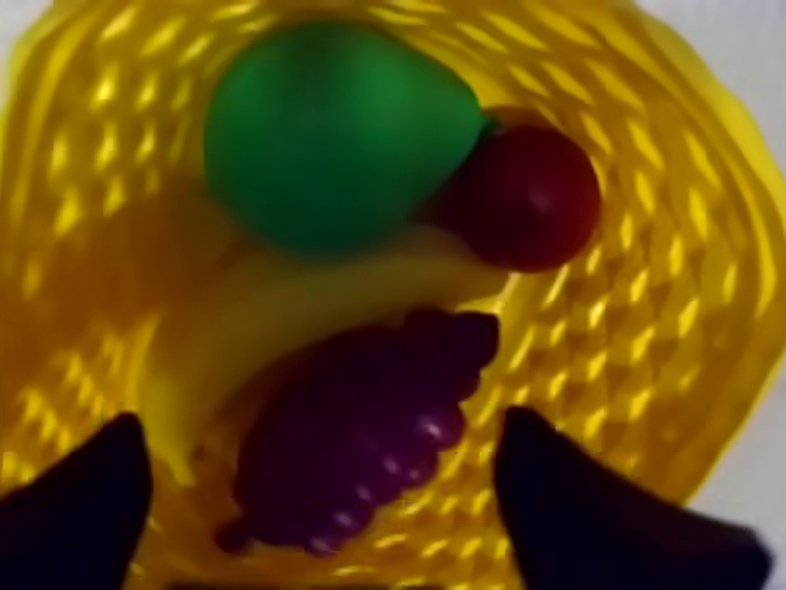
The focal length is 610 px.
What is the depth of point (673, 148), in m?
0.137
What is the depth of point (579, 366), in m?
0.196
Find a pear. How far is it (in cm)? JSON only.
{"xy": [336, 134], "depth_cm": 14.3}
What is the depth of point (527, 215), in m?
0.170
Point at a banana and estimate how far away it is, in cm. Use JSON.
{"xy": [273, 322], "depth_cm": 18.1}
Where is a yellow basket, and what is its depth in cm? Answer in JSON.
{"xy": [705, 314], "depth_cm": 15.4}
